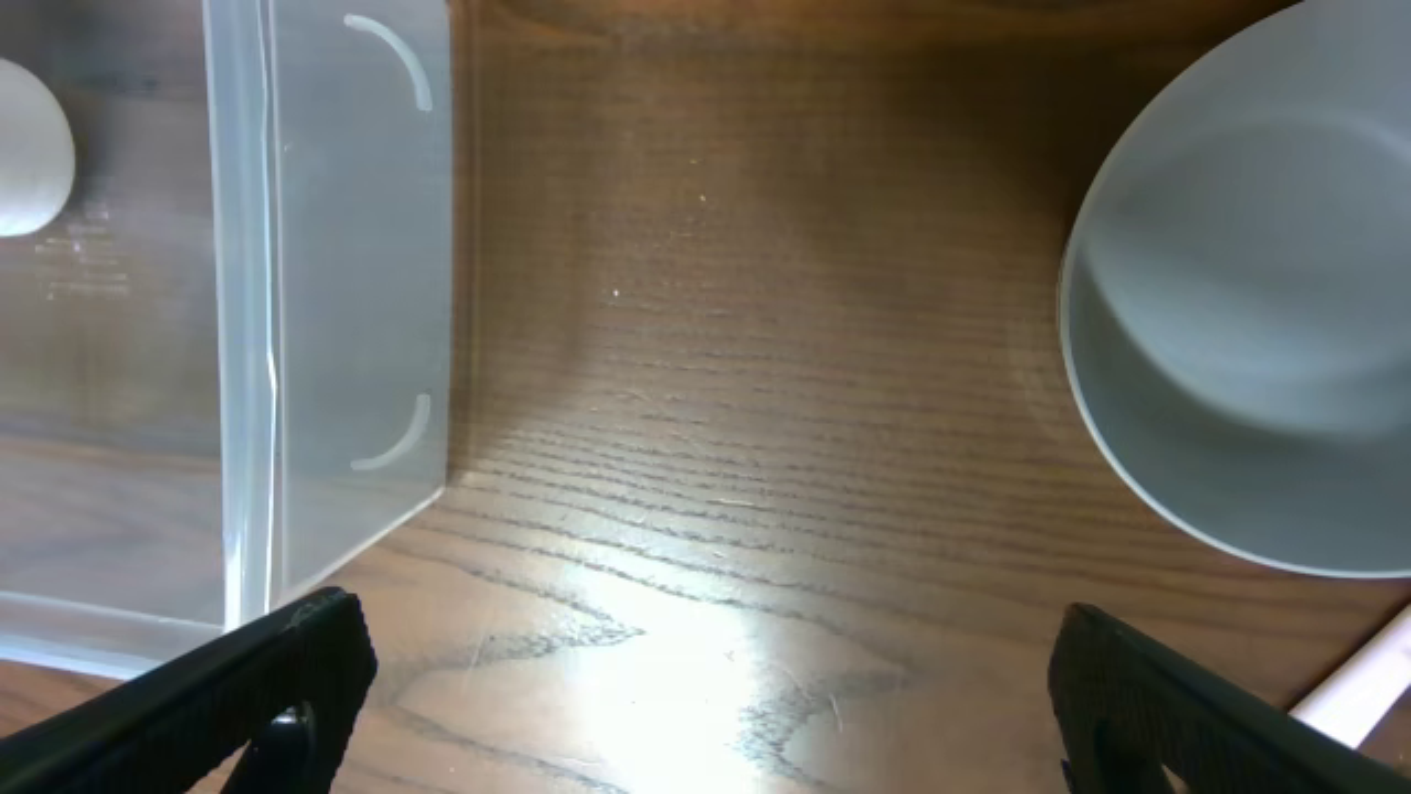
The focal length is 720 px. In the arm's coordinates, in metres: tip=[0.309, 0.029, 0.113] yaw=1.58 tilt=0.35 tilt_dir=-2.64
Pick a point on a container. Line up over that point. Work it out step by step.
Container: at (228, 287)
Where the gripper would land: (771, 457)
Error right in the image: about -0.174 m
Error up in the image: about 0.052 m
Image right, in the arm's axes = (cos(yaw), sin(yaw)) = (cos(1.58), sin(1.58)) = (-0.009, 1.000)
Image up, in the arm's axes = (-sin(yaw), cos(yaw)) = (-1.000, -0.009)
Move = error right * image right + error up * image up = -0.174 * (-0.009, 1.000) + 0.052 * (-1.000, -0.009) = (-0.050, -0.174) m
New position = tip + move = (0.309, 0.029) + (-0.050, -0.174) = (0.259, -0.145) m
Distance to move = sqrt((-0.050)^2 + (-0.174)^2) = 0.181 m
Lined up before moving (within 0.02 m)? 0.181 >= 0.02, so no
